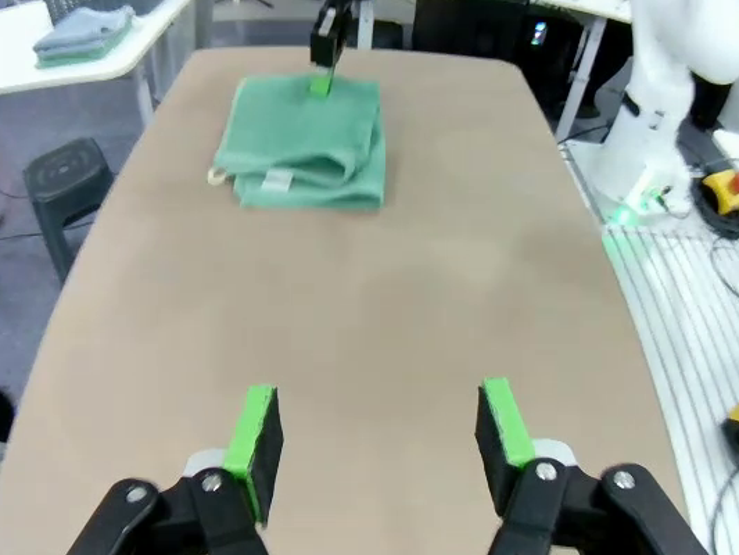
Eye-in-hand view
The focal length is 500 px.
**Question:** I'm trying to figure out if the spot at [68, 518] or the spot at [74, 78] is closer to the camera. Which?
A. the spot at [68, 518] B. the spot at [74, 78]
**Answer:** A.

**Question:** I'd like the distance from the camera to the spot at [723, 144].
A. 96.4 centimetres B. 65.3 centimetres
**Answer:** A.

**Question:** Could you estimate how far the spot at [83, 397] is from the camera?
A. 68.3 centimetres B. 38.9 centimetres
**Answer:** B.

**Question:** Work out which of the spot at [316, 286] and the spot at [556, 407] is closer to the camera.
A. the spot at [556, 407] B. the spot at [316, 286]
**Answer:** A.

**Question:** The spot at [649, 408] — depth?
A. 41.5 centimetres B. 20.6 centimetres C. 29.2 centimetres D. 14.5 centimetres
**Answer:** A.

